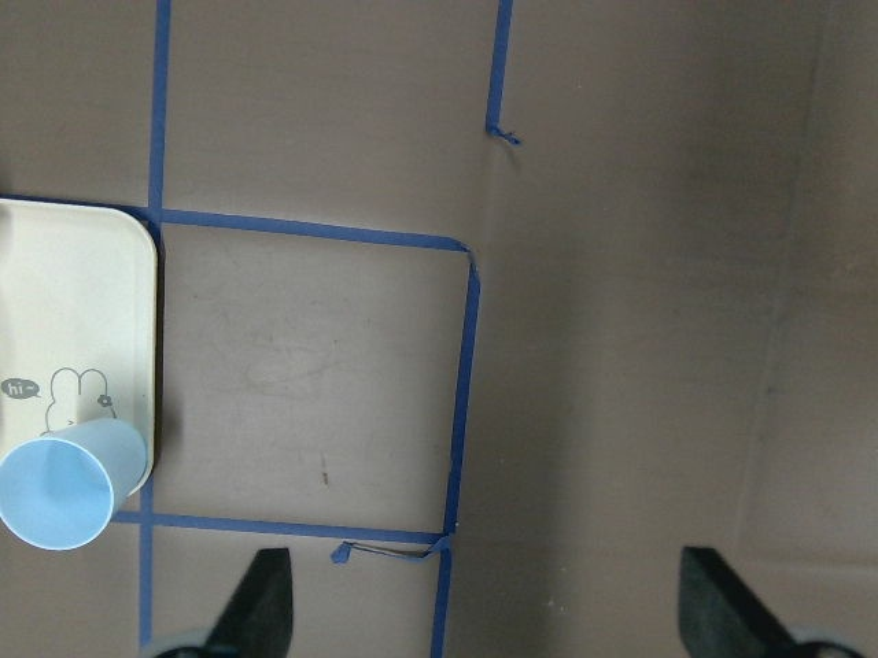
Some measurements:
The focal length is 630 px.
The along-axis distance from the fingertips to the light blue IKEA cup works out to 28 centimeters.
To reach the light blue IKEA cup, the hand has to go left.
